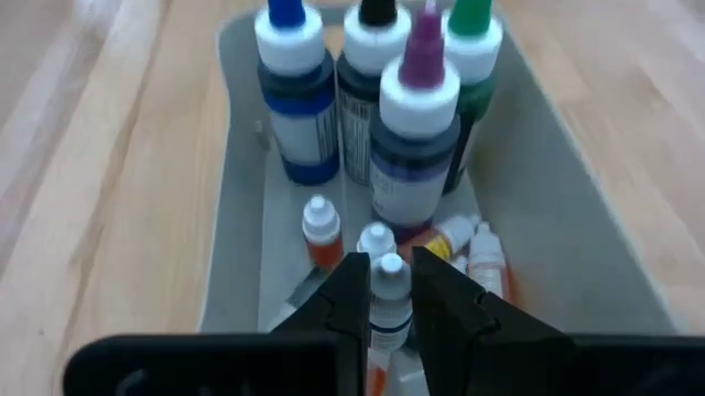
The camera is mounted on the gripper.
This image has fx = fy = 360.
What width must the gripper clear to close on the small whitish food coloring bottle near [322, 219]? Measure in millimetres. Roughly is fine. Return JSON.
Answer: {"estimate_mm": 17}
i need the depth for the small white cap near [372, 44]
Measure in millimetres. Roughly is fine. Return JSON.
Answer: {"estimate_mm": 136}
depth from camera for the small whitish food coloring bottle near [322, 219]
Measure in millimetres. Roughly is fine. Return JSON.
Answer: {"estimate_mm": 157}
